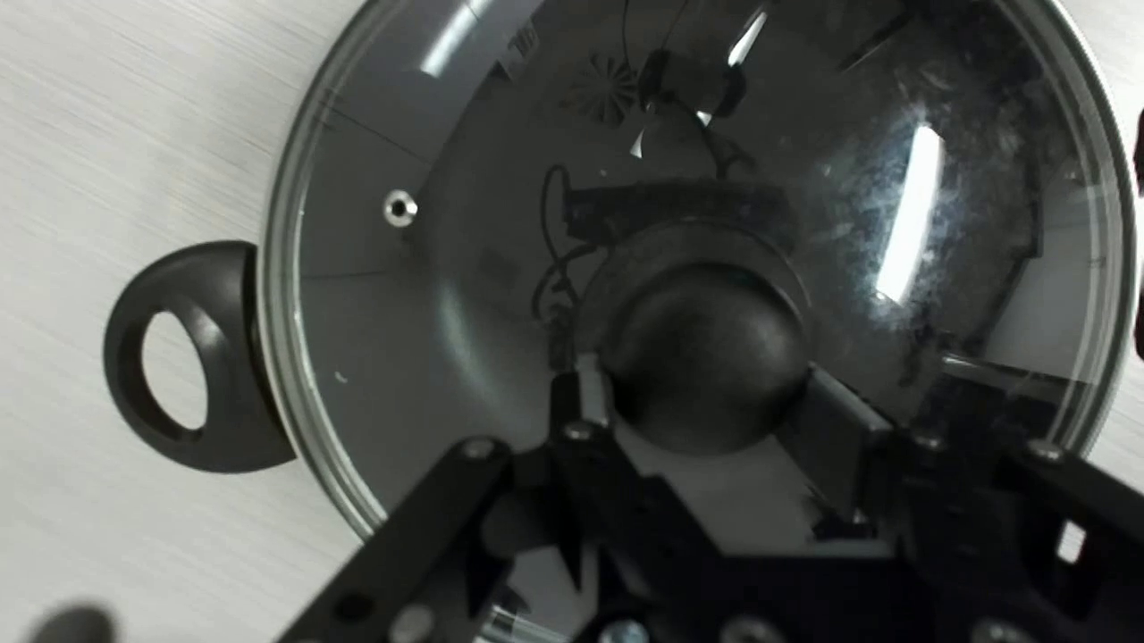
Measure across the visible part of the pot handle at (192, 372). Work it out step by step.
Actual size ≈ 8.3 cm
Edge pixels: (170, 253), (211, 472)
Size in pixels = √((211 − 170)² + (472 − 253)²) = 223 px
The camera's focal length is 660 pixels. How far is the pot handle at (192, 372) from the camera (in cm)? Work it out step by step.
Depth = focal length × actual size / size in pixels = 660 × 8.3 / 223 = 24.6 cm
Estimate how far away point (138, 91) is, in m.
0.322
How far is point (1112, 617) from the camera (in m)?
0.100
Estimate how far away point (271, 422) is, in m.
0.236
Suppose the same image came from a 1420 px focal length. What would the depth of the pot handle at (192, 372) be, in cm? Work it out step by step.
Depth = focal length × actual size / size in pixels = 1420 × 8.3 / 223 = 52.9 cm
